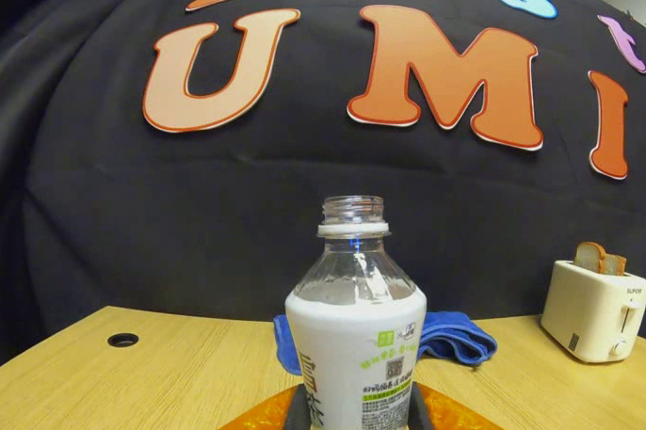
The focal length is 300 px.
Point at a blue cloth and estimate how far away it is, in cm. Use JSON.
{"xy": [454, 341], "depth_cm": 40.0}
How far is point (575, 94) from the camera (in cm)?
43.0
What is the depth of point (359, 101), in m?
0.42
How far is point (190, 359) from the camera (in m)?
0.37
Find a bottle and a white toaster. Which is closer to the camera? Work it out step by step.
Bottle: at (353, 303), depth ~ 9.5 cm
White toaster: at (596, 301), depth ~ 37.4 cm
Depths: 9.5 < 37.4
Answer: bottle
